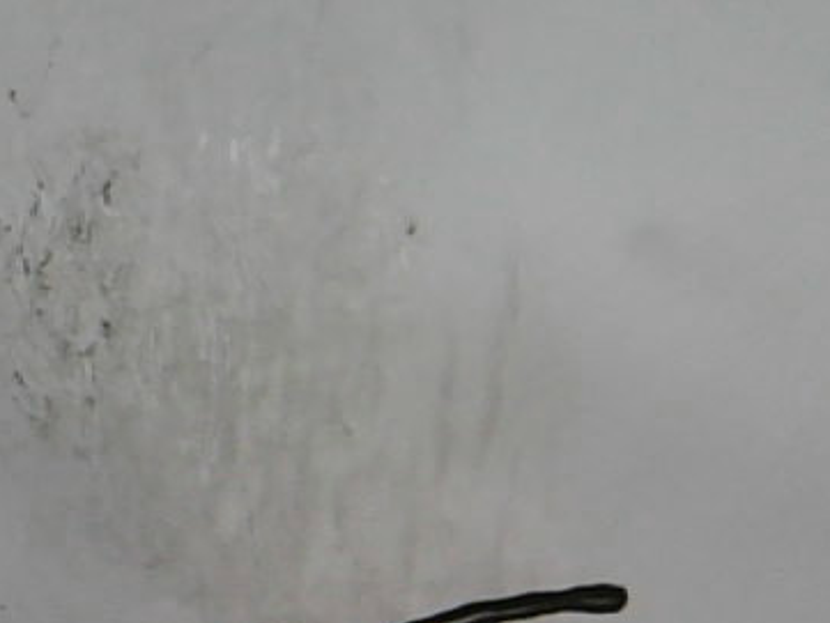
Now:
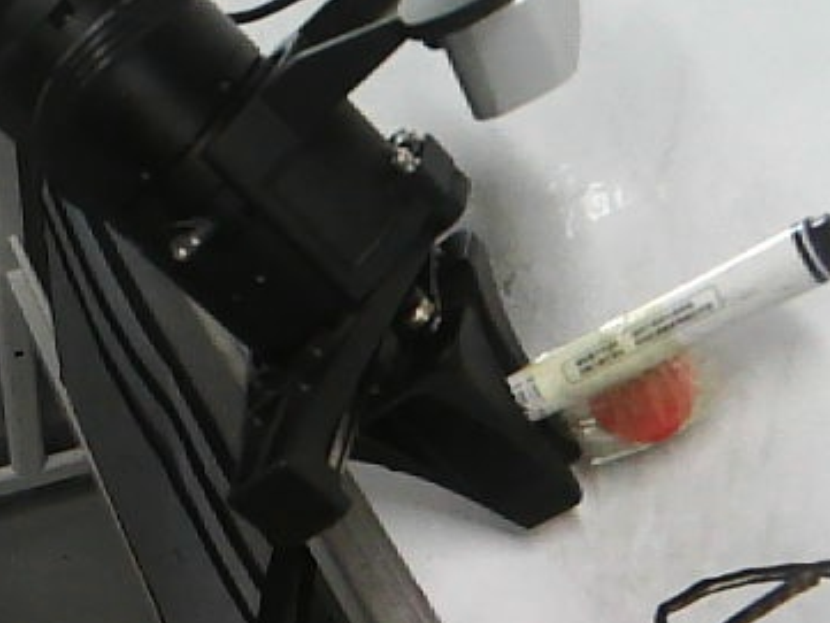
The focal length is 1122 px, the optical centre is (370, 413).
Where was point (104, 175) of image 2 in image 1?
moved
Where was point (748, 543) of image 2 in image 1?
[468, 566]
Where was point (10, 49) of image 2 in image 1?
moved
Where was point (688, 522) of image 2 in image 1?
[382, 538]
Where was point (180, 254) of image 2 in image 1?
moved
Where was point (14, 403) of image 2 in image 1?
out of view
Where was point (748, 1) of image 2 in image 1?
out of view
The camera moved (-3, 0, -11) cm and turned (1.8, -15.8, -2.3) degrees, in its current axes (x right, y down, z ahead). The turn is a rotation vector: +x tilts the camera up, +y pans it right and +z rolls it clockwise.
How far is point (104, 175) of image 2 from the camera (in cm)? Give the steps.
Same point in image 1: it moved, so can't triangulate
Estimated depth ≈ 27.1 cm
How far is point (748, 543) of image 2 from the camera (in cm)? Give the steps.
Same point in image 1: (468, 566)
Lens distortion: small
Corrected for the turn = (468, 566) rotated by (-1.8, 15.8, 2.3) degrees = (790, 624)
Shift in y = 624 - 543 = 81 px
Pixels from centre = 624 - 413 = 211 px
Depth = (focal length * move down - pixels from centre * move ahead) / shift = (1122 * 0 - 211 * (-11)) / 81 = (0 - (-2321)) / 81 = 2321 / 81 = 28.7 cm
